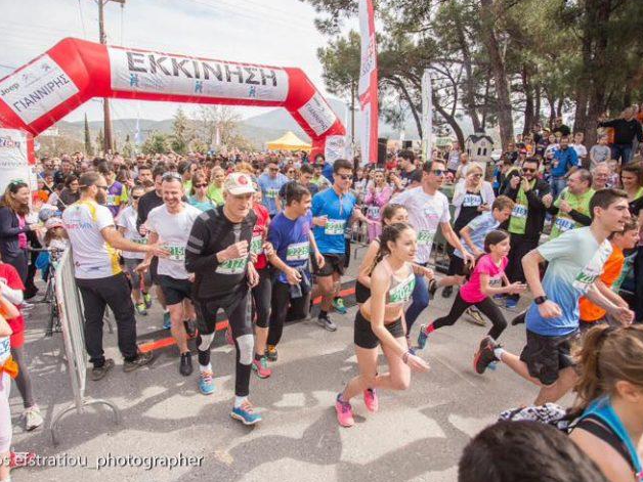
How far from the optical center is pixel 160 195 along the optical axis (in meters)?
4.97

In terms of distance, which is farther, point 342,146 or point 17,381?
point 342,146

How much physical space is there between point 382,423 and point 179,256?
8.05 feet

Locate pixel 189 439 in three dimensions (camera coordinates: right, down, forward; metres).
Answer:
(-0.99, 1.50, 3.05)

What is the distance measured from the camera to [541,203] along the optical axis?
18.4 feet

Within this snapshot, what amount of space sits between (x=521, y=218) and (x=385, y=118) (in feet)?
77.7

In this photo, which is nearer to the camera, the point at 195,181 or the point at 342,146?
the point at 195,181

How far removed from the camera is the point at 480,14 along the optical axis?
470 inches

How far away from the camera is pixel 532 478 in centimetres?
94

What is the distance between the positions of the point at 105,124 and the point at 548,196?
74.2 feet

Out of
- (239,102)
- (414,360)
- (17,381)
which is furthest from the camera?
(239,102)

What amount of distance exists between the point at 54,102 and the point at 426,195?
7216 mm

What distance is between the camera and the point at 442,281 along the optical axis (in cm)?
509

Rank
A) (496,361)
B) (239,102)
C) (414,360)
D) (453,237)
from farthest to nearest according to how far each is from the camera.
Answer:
(239,102) → (453,237) → (496,361) → (414,360)

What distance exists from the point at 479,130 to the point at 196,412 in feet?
80.1

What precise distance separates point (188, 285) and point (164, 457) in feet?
5.39

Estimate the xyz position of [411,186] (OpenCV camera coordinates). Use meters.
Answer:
(1.46, -0.88, 6.51)

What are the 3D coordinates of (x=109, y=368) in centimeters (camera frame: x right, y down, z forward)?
(-212, 128, 405)

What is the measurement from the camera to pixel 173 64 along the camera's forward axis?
357 inches

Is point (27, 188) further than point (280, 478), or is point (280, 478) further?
point (27, 188)

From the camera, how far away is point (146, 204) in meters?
4.94

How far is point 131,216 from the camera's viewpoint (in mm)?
5539

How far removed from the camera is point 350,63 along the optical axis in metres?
21.3
